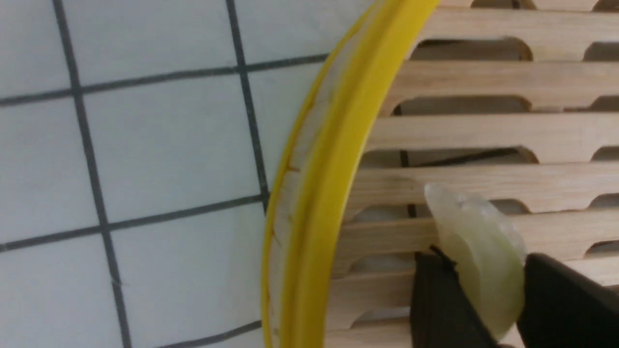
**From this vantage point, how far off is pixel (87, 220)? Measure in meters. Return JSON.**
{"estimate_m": 0.134}

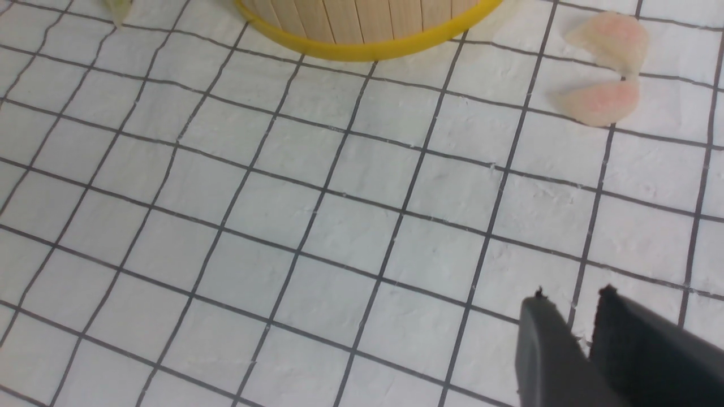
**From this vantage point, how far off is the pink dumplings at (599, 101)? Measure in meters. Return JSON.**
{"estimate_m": 0.292}

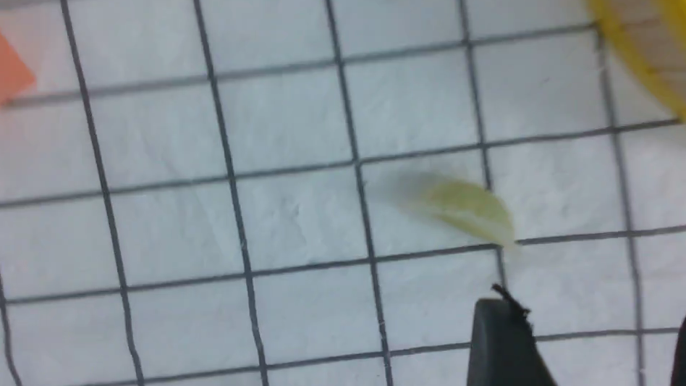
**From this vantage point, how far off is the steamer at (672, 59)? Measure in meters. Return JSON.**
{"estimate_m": 0.207}

